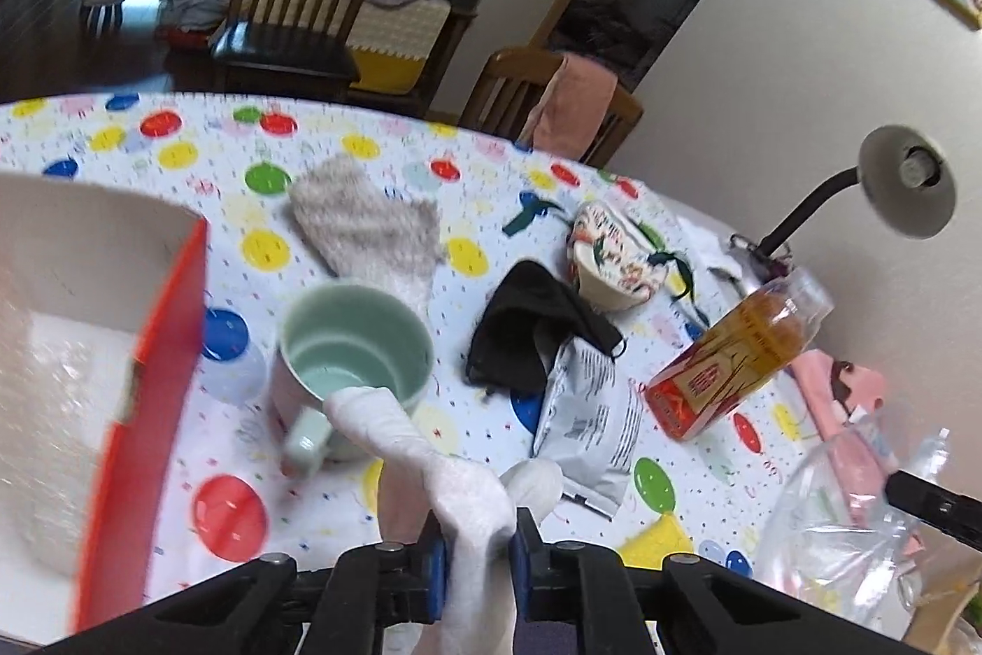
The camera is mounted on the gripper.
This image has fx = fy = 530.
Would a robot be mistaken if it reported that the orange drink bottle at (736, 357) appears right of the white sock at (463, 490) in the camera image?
No
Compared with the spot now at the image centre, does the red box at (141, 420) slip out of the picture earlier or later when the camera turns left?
Later
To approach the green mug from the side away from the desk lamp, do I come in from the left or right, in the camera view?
Left
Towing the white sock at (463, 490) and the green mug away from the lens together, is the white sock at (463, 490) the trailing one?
Yes
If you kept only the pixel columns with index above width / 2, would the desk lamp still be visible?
Yes
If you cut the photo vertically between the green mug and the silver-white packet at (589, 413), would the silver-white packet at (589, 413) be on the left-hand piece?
No
